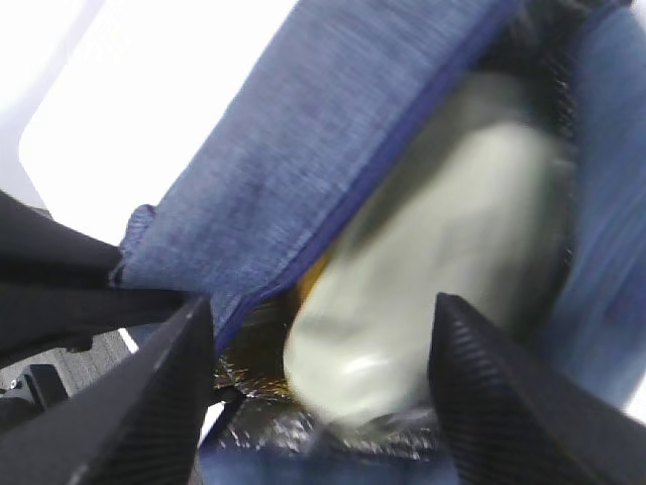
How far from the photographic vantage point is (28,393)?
0.43m

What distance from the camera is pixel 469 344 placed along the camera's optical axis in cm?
9.4

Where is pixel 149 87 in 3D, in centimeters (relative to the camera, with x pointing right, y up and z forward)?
(-17.1, 13.3, 48.6)

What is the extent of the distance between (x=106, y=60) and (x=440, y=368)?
1.763ft

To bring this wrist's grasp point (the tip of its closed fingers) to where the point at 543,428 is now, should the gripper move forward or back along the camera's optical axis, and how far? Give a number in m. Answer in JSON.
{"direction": "back", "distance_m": 0.053}

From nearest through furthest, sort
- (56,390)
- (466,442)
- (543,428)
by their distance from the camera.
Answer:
(543,428) < (466,442) < (56,390)

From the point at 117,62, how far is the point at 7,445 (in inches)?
20.85

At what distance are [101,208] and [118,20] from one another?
210 millimetres

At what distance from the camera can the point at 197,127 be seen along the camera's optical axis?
44.1 cm

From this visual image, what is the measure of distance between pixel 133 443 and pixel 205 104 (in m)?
0.40

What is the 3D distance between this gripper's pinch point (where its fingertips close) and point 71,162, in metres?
0.50

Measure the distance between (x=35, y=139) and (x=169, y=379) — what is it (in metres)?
0.59

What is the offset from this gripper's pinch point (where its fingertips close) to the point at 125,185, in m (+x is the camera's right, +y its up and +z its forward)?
(-0.189, 0.062, 0.354)

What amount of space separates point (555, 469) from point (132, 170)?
1.544 ft

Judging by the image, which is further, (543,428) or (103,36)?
(103,36)

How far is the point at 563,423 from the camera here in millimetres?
69

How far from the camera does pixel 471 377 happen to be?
9.3 cm

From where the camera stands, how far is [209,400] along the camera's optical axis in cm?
11.5

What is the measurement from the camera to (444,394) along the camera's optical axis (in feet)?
0.35

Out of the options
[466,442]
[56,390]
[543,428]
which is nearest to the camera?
[543,428]

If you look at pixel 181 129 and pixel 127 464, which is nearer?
pixel 127 464

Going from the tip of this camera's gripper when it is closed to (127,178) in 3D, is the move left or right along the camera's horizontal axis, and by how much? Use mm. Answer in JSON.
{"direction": "left", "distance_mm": 188}

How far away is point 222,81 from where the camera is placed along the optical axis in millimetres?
437

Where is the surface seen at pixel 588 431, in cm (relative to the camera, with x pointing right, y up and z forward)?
(3.5, -2.8, 6.7)

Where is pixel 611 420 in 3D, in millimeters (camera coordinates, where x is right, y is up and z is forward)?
(40, -28, 70)

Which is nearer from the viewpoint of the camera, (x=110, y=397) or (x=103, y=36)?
(x=110, y=397)

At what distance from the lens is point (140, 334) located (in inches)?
6.99
